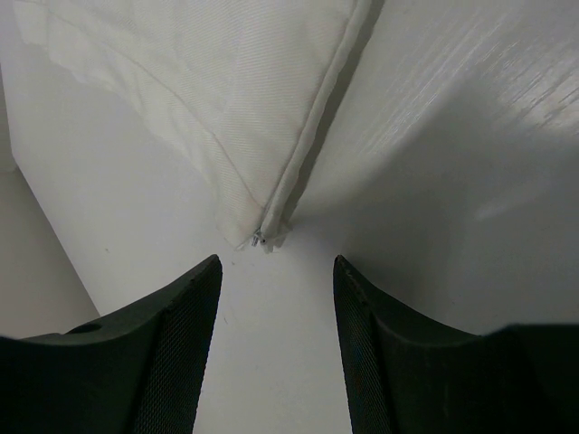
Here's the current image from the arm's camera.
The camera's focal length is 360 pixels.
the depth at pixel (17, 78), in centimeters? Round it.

40 centimeters

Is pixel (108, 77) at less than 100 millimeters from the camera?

no

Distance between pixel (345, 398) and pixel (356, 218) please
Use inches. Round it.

4 inches

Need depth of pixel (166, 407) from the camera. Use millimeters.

82 millimeters

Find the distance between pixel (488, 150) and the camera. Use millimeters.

98 millimeters

